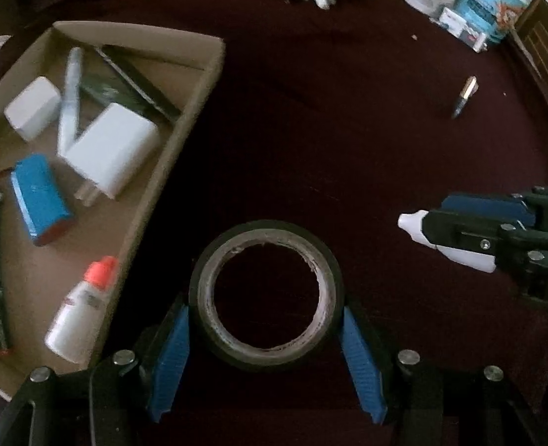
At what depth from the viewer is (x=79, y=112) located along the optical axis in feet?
0.70

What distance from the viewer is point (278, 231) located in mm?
116

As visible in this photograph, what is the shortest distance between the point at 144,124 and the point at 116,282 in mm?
109

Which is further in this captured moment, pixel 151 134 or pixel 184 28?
pixel 184 28

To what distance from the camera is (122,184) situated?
19.1cm

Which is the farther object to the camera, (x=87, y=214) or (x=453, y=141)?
(x=453, y=141)

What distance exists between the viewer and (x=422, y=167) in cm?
25.4

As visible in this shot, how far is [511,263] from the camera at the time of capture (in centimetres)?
10.6

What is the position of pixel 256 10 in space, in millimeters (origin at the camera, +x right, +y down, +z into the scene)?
(-19, -248, 293)

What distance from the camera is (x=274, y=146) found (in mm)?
236

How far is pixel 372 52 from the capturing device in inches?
11.69

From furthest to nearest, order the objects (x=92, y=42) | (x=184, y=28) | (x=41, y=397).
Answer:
(x=184, y=28) → (x=92, y=42) → (x=41, y=397)

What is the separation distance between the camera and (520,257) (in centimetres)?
10.0

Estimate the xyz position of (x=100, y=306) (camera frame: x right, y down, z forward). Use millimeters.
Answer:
(-101, 49, 152)

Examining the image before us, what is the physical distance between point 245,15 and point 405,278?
317 millimetres

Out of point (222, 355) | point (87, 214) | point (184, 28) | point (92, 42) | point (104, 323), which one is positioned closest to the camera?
point (222, 355)

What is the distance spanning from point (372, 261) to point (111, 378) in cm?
19.3

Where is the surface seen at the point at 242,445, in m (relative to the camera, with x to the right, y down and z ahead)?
(-0.020, 0.149, 0.163)

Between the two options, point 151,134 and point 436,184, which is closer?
point 151,134

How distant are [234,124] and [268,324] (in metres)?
0.16

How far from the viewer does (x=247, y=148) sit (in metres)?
0.23

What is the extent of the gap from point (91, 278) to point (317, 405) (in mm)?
169

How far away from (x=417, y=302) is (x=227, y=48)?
0.949 feet
